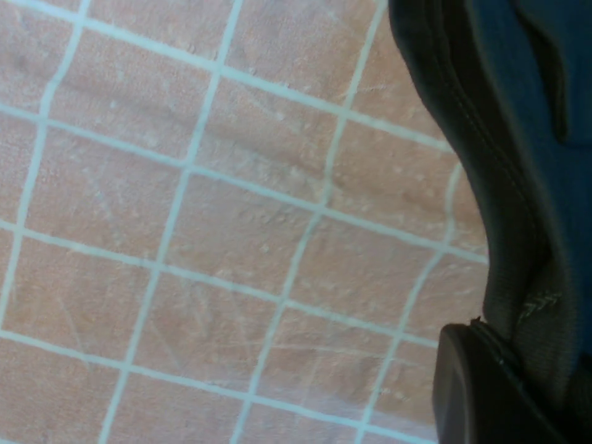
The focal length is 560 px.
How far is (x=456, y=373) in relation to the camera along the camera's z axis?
0.102m

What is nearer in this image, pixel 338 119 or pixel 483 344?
pixel 483 344

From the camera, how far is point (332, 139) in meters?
0.210

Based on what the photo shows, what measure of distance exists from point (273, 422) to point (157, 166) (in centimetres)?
11.1

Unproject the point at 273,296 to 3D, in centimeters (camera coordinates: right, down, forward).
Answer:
(-0.9, 2.9, 21.5)

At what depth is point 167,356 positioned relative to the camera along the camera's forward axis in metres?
0.213

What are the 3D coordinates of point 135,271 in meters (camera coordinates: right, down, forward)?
(-0.060, 0.018, 0.207)

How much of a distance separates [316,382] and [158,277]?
0.075 meters

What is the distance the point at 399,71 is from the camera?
20.9cm

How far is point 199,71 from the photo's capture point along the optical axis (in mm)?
200

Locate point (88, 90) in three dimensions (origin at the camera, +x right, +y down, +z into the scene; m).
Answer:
(-0.074, -0.047, 0.197)

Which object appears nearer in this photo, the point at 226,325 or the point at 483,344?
the point at 483,344

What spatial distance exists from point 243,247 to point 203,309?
0.029 metres

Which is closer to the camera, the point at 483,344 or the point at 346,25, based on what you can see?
the point at 483,344

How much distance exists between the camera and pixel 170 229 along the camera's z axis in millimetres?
207

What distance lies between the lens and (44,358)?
20.8 cm

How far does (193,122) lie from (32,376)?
113 mm

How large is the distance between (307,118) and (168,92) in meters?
0.051

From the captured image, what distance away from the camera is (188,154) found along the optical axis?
20.4 cm

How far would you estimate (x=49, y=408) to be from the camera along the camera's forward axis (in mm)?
210

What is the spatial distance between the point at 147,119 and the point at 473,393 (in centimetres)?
15.1
